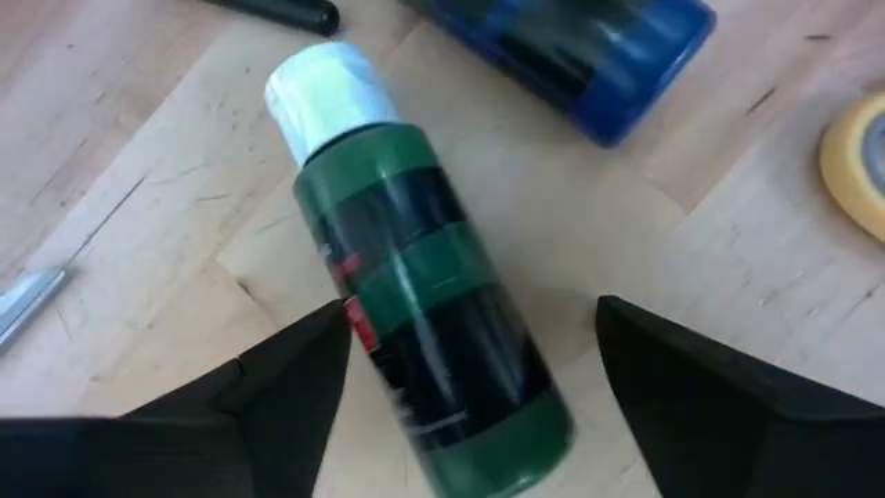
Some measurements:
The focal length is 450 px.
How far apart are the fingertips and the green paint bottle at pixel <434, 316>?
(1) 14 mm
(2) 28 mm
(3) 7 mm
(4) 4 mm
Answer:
2
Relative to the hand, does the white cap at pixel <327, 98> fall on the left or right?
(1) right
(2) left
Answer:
2
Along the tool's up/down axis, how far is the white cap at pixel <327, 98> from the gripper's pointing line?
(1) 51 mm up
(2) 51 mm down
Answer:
1
